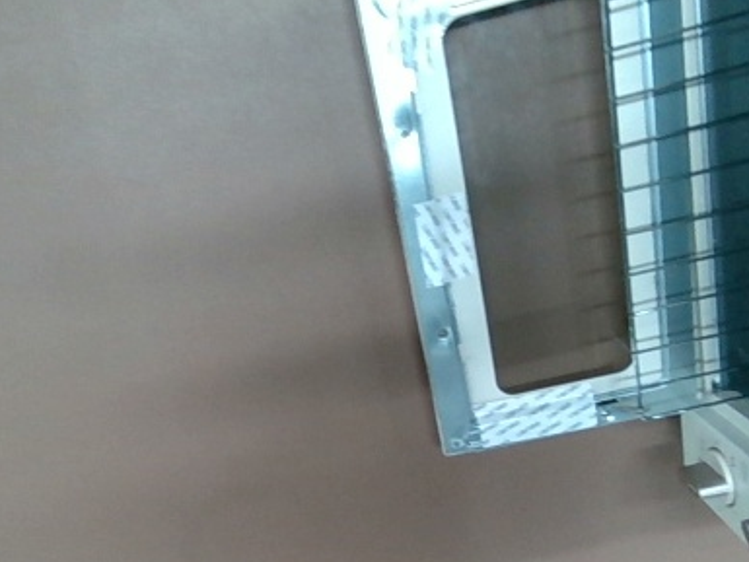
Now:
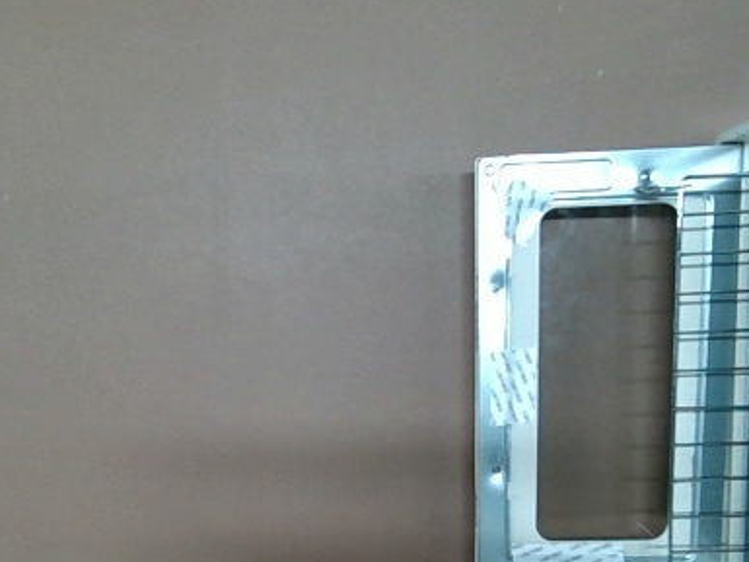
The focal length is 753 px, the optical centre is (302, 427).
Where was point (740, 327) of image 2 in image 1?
[692, 120]
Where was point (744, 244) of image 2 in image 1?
[688, 17]
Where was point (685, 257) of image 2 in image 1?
[618, 50]
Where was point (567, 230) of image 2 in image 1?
[475, 40]
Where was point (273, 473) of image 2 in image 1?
[212, 381]
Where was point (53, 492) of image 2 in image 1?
out of view
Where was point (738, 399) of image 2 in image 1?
[698, 205]
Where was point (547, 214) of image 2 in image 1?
[449, 27]
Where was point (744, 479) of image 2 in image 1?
[713, 292]
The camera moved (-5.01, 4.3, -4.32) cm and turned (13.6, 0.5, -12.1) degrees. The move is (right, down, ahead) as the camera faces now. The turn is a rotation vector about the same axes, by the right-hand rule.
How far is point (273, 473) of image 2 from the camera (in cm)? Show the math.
Same point in image 1: (212, 381)
Lens distortion: small
With the camera's turn undone = (212, 381) rotated by (-13.6, -0.5, 12.1) degrees = (197, 541)
Shift in x = 197 - 273 = -76 px
Pixels from centre = 197 - 302 = -105 px
Depth = (focal length × move right - pixels from centre × move ahead) / shift = (753 × (-5.01) - (-105) × (-4.32)) / (-76) = (-3772.53 - 453.6) / (-76) = -4226.13 / (-76) = 55.6 cm
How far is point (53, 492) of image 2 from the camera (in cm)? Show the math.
Same point in image 1: out of view, so can't triangulate
Depth by eye ≈ 56.1 cm
